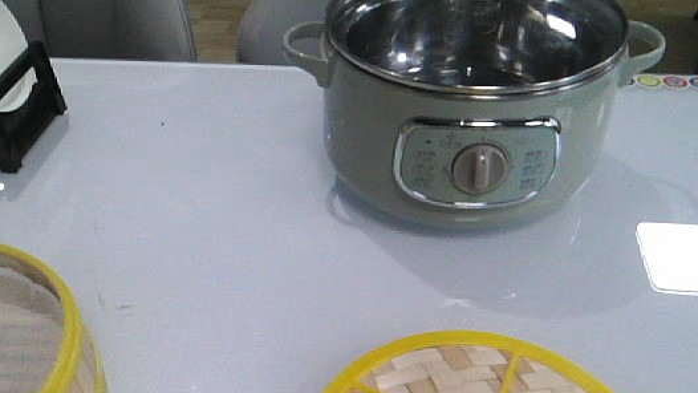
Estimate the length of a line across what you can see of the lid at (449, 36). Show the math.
Actual size ≈ 22.5 cm
Edge pixels: (327, 36), (625, 36)
Apparent size = 625 - 327 = 298 px
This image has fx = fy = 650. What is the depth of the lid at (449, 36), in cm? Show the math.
Depth = focal length × actual size / apparent size = 650 × 22.5 / 298 = 49.1 cm
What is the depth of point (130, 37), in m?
0.845
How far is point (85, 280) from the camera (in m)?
0.527
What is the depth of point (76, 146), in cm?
66.1
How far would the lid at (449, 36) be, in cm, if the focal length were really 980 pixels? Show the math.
Depth = focal length × actual size / apparent size = 980 × 22.5 / 298 = 74.0 cm
